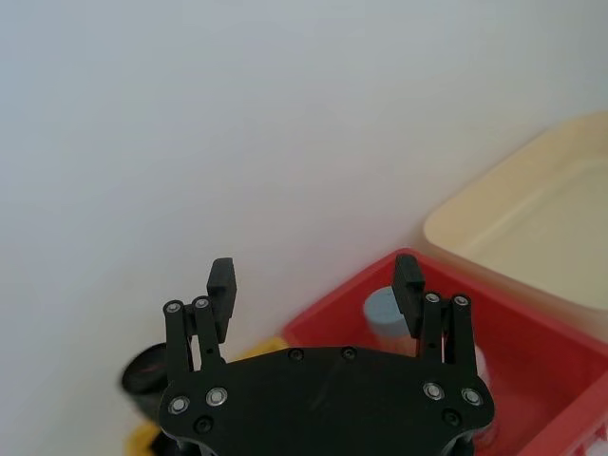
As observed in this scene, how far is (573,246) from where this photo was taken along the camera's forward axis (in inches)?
16.57

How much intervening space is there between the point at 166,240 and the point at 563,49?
0.571 meters

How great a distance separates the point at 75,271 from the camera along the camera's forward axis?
12.39 inches

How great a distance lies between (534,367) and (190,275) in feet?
1.032

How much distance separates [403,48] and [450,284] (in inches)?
9.99

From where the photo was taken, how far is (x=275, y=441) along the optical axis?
90 mm

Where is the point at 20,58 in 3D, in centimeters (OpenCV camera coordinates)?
(-20.6, -11.8, 26.8)

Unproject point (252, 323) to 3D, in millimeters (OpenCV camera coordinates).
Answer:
(-58, 110, 408)

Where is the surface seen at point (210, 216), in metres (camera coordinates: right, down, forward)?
(-0.092, -0.006, 0.362)

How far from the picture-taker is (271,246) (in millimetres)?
401

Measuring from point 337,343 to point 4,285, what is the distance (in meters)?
0.323

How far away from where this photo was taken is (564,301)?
0.283 metres

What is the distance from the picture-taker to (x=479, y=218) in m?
0.483

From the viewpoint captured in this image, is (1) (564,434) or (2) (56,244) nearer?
(1) (564,434)

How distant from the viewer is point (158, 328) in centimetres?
35.9

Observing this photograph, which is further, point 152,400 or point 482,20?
point 482,20

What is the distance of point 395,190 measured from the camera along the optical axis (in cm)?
44.7

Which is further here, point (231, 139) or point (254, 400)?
point (231, 139)

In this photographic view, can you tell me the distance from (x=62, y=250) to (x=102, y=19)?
185 millimetres

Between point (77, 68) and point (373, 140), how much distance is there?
11.22 inches

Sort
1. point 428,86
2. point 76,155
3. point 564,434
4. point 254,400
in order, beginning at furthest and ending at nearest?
1. point 428,86
2. point 76,155
3. point 564,434
4. point 254,400

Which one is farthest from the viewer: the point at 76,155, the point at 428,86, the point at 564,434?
the point at 428,86

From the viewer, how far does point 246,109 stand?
35.1 centimetres
